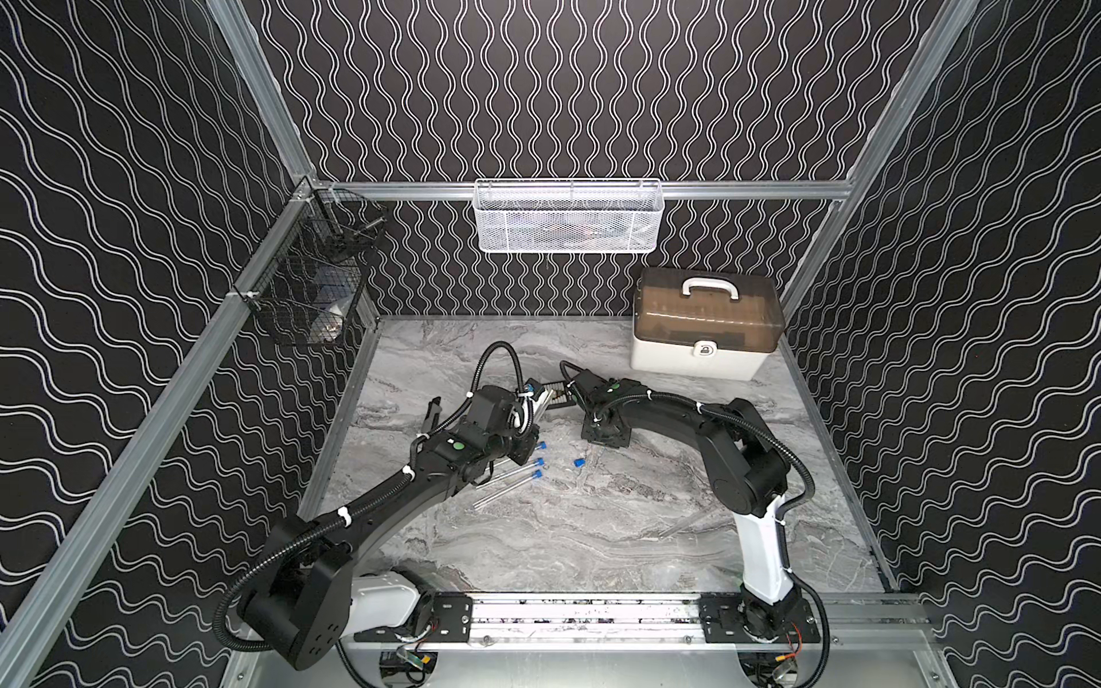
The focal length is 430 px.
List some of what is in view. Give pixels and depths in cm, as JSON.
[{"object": "white box brown lid", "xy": [686, 323], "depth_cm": 93.8}]
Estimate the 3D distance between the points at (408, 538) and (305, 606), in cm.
46.1
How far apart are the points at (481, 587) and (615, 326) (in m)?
0.741
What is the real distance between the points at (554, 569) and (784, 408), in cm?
66.8
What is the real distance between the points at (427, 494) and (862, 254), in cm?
101.1
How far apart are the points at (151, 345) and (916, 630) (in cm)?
129.5
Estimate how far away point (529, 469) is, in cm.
93.7
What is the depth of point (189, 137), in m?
0.643
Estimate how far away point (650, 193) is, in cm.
94.8
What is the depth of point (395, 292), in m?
1.204
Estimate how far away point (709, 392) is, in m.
1.077
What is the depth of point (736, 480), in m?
0.537
